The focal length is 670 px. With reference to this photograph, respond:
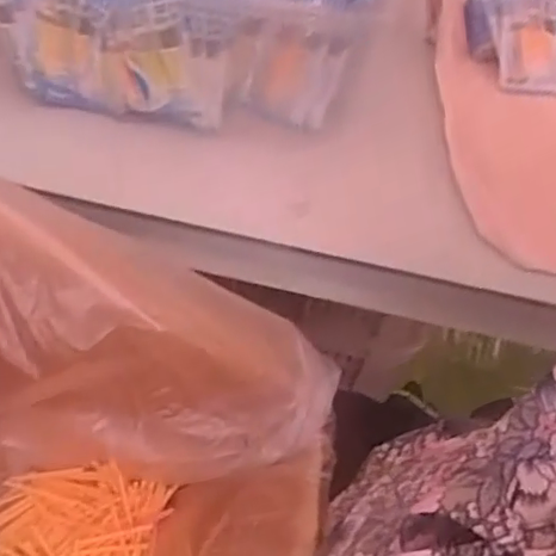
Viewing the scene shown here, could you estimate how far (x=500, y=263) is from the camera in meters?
0.520

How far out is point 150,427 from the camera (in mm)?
410

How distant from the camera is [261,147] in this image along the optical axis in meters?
0.558

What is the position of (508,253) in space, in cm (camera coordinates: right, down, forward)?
(16.4, -1.7, 52.5)

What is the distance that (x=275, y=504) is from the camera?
1.289 ft

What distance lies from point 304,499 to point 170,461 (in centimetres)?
8.7

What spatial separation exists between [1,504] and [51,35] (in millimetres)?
375

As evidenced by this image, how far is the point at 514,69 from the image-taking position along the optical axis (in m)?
0.668

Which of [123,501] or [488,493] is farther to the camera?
[123,501]

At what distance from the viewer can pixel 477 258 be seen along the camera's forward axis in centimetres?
52.0

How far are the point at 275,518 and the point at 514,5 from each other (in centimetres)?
54.3

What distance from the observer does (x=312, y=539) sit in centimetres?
36.3

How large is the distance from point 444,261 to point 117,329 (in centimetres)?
26.7

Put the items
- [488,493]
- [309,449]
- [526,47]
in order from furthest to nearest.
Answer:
[526,47]
[309,449]
[488,493]

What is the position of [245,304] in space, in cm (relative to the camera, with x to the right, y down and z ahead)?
(-2.4, 1.8, 43.3)

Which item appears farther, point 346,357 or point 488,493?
point 346,357

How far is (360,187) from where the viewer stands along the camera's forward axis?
0.527m

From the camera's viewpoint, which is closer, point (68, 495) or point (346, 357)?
point (68, 495)

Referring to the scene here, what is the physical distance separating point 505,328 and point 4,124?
430mm

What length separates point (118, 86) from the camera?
0.540 m

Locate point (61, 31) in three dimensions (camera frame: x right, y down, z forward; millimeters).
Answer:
(-169, -190, 503)

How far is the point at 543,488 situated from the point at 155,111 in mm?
416

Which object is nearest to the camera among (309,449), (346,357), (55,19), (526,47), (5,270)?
(5,270)
